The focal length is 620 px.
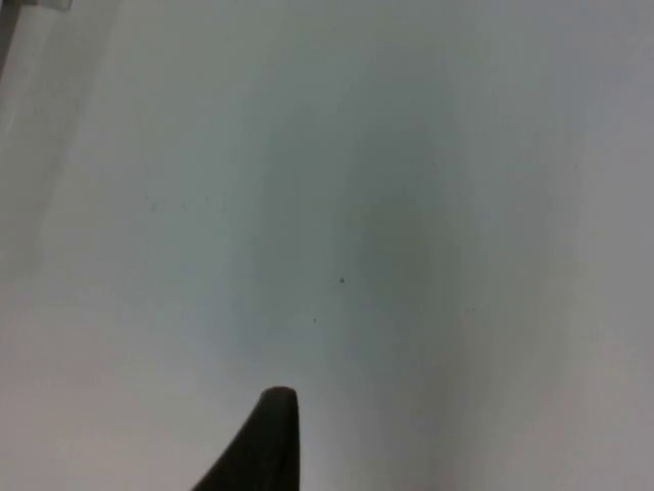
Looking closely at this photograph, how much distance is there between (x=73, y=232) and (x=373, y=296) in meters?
0.170

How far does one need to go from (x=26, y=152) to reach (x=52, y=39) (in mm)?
71

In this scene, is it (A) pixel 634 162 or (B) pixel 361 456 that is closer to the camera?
(B) pixel 361 456

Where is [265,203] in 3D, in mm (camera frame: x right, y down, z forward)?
(-34, -34, 350)

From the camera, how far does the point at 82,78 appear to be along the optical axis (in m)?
0.364

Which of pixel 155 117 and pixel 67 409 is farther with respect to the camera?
pixel 155 117

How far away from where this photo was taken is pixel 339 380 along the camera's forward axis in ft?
1.091

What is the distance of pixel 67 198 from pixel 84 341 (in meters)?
0.081

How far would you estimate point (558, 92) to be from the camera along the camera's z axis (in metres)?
0.361

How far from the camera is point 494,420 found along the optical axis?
328 mm

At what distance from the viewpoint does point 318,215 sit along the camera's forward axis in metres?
0.349

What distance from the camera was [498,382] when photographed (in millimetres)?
332

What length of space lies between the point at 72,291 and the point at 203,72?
0.476 feet

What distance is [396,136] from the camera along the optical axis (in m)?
0.357

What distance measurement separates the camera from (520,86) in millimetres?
361

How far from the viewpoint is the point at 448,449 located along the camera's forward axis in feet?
1.069

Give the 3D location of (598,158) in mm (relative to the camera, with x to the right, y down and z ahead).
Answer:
(153, -59, 354)

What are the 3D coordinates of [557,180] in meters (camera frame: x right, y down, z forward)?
(0.130, -0.046, 0.352)

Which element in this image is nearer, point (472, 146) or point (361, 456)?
point (361, 456)

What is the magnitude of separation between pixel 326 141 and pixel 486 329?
138 mm

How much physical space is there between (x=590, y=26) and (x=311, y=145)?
7.03 inches
